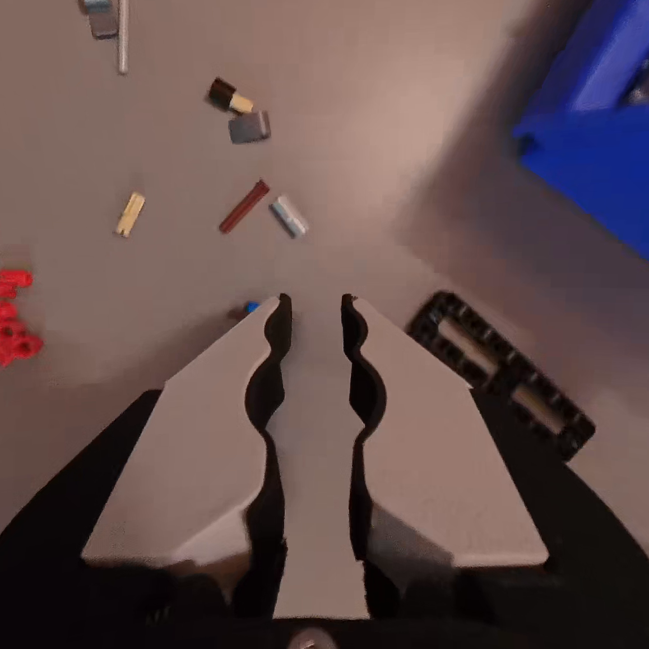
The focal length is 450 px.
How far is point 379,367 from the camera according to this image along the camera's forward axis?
3.97 inches

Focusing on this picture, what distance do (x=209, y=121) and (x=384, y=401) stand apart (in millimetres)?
133

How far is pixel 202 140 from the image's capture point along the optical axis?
17.2 cm

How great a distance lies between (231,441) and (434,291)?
0.455 ft

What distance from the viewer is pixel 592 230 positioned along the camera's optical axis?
8.10 inches

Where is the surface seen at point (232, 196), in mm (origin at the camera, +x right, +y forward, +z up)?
(-37, 177, 49)

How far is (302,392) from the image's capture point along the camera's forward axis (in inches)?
7.65

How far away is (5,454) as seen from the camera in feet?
0.579

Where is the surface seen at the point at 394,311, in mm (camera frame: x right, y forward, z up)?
(29, 196, 5)

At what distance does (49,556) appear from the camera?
0.199 ft

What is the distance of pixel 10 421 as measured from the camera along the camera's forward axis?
0.574ft

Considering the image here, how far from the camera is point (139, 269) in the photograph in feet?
0.574

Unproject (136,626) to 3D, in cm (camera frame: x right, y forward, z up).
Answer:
(-2.2, 5.0, -3.5)

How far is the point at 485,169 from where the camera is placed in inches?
7.59
